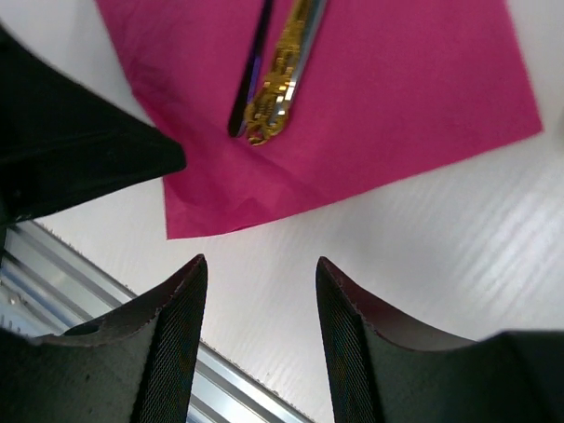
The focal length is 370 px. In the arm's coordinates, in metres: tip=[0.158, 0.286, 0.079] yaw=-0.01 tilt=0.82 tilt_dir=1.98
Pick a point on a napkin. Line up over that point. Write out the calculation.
Napkin: pixel (413, 86)
Spot straight below the gripper: (308, 240)
Offset right in the picture: about 0.052 m
Offset up in the picture: about 0.080 m
Picture right, in the arm's axes = (cos(yaw), sin(yaw)) = (cos(-0.01), sin(-0.01)) = (1.000, -0.010)
Picture up, in the arm's axes = (-sin(yaw), cos(yaw)) = (0.010, 1.000)
Move = offset right * picture right + offset up * picture up = 0.052 * (1.000, -0.010) + 0.080 * (0.010, 1.000) = (0.053, 0.079) m
Goal = tip + move = (0.158, 0.286) + (0.053, 0.079) = (0.211, 0.365) m
Length of the move = sqrt(0.053^2 + 0.079^2) = 0.095 m
Already lined up (within 0.02 m)? 0.095 >= 0.02, so no
